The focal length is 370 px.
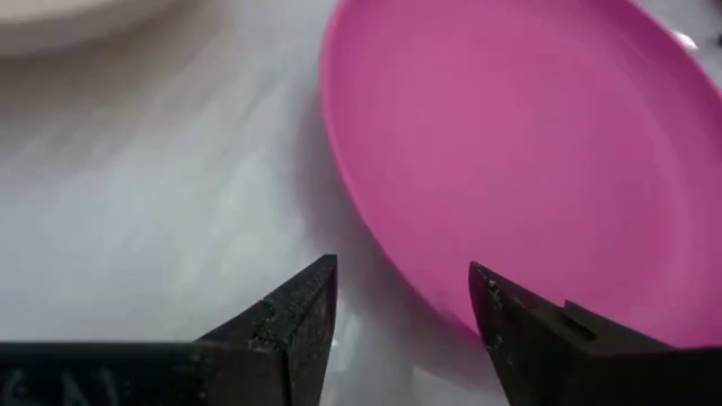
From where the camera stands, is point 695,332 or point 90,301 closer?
point 90,301

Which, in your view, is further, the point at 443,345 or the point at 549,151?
the point at 549,151

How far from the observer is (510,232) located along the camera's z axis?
0.15 meters

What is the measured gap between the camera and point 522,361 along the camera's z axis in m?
0.07

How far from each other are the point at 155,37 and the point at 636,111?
24.3cm

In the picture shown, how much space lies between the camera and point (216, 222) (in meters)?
0.12

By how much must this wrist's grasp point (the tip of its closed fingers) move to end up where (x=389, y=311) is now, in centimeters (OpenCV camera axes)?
(-0.1, 1.8, 1.6)

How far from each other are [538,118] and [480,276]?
123 mm

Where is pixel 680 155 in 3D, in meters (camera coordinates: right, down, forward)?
(0.169, -0.027, 0.193)

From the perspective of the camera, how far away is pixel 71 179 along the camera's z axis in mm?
114

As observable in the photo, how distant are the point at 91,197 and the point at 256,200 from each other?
0.05m

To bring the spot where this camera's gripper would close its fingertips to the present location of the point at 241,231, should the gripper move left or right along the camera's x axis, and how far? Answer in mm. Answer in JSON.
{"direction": "left", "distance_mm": 51}

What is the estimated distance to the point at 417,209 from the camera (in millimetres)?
142

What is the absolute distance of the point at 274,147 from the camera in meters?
0.14

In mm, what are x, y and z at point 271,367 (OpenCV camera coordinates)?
(-14, 25, 56)

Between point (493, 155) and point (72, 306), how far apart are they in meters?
0.16

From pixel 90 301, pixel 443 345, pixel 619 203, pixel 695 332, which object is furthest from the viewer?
pixel 619 203

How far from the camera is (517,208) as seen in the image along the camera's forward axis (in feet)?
0.52

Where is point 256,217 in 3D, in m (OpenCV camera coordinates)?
(-0.036, 0.004, 0.126)

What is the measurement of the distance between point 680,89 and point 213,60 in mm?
241

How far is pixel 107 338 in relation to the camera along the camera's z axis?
0.10 metres

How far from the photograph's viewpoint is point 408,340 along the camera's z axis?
12.3cm

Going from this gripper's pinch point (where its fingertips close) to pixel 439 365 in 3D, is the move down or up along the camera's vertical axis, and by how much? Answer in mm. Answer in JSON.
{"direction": "down", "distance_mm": 35}

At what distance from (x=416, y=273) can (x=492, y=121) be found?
0.09m

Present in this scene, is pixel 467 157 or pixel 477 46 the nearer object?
pixel 467 157

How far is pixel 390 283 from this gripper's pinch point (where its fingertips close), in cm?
2.3

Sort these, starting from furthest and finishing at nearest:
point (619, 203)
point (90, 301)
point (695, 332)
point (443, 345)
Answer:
1. point (619, 203)
2. point (695, 332)
3. point (443, 345)
4. point (90, 301)
